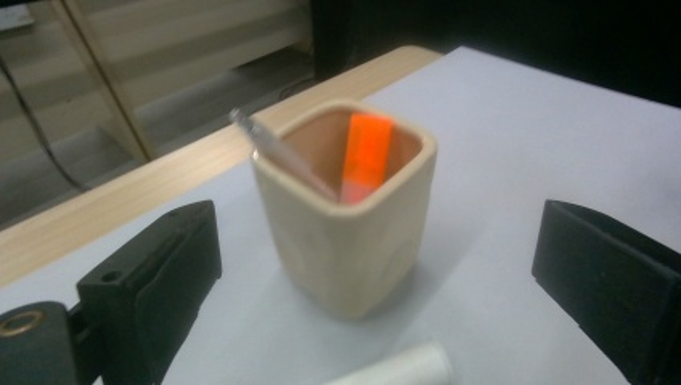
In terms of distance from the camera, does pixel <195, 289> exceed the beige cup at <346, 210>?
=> no
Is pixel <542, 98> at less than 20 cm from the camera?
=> no
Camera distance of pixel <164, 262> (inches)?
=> About 2.7 in from the camera.
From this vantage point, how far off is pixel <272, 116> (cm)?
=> The depth is 45.0 cm.
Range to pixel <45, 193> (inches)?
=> Roughly 52.9 in from the viewpoint.
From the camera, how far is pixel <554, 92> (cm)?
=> 42.8 cm from the camera.
